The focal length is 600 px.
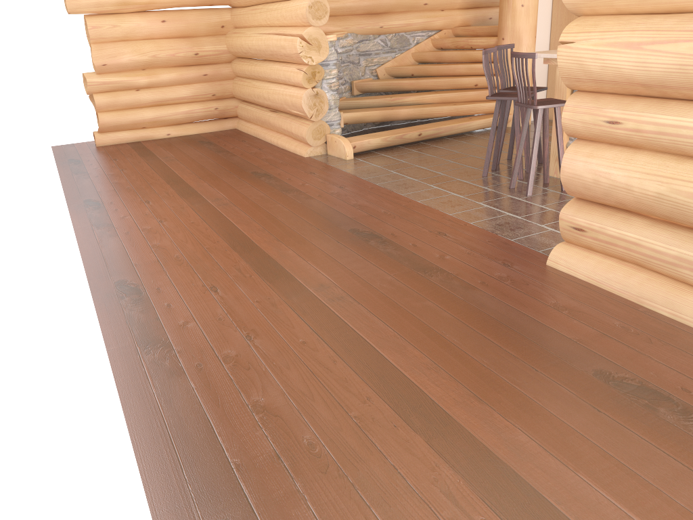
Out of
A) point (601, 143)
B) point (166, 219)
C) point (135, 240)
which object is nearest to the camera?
point (601, 143)

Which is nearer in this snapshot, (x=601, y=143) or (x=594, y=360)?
(x=594, y=360)

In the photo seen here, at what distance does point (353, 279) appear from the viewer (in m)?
4.22

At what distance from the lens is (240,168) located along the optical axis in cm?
762

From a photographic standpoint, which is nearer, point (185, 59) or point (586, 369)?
point (586, 369)

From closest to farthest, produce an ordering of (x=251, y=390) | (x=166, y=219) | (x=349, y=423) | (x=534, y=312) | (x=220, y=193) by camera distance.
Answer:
(x=349, y=423), (x=251, y=390), (x=534, y=312), (x=166, y=219), (x=220, y=193)

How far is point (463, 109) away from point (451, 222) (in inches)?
165

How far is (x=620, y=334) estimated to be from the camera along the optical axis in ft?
10.9

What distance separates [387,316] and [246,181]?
3855 millimetres

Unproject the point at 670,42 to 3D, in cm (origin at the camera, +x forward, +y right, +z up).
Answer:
(317, 171, 115)

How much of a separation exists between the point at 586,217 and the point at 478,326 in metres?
1.17

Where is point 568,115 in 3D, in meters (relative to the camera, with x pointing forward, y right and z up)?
(3.92, 1.45, 0.94)

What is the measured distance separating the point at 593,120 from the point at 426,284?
148 cm

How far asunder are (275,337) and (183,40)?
7774 millimetres

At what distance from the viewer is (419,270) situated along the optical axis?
4295 millimetres

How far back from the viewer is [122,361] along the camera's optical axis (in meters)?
3.36

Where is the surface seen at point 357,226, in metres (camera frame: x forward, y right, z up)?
(5.27, 0.10, 0.29)

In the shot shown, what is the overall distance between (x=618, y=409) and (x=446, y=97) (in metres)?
7.03

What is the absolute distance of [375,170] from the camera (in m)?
7.11

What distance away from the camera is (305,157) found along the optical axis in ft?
26.4

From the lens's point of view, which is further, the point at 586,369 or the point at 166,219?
the point at 166,219

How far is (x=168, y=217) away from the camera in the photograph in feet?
19.2

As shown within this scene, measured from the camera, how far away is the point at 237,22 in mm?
9744
